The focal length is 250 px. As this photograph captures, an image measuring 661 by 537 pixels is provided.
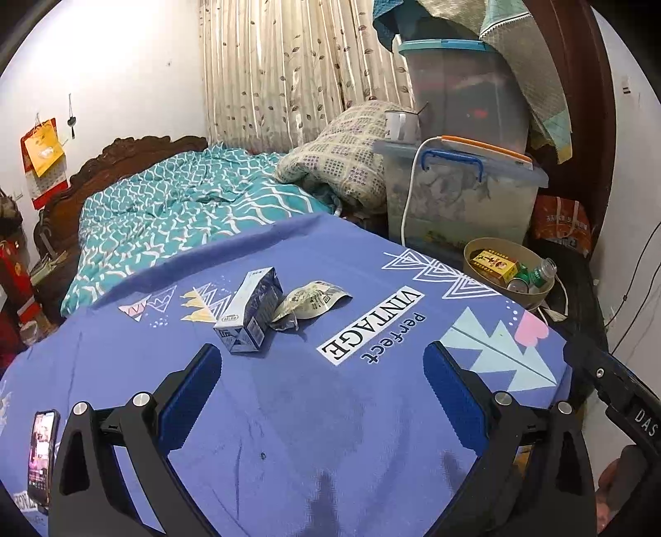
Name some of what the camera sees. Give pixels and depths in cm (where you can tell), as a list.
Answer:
- small dark carton [250, 318]: 27.8 cm
- teal quilt [174, 207]: 103.4 cm
- phone [41, 455]
- tan bin [508, 273]: 38.8 cm
- crumpled wrapper [310, 304]: 33.6 cm
- blue tablecloth [289, 434]: 19.8 cm

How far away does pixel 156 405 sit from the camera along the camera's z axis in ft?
0.201

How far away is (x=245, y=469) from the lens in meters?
0.167

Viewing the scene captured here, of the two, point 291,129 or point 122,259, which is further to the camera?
point 291,129

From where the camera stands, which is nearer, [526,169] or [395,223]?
[526,169]

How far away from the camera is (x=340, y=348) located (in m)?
0.284

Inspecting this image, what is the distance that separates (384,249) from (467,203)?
0.864 ft

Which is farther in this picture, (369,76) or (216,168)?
(216,168)

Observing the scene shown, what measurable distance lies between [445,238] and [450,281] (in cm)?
31.1

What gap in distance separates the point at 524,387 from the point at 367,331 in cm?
20.4

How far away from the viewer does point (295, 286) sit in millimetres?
405

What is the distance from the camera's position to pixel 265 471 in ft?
0.546

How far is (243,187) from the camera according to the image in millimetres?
1085

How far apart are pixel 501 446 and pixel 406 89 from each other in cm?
137.8

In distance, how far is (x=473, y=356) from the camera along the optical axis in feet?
0.797

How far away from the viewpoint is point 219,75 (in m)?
1.548

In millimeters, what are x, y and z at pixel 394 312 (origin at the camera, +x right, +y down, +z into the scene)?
(92, 46, 322)

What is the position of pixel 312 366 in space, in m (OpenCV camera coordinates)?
(-0.013, 0.097, 0.266)
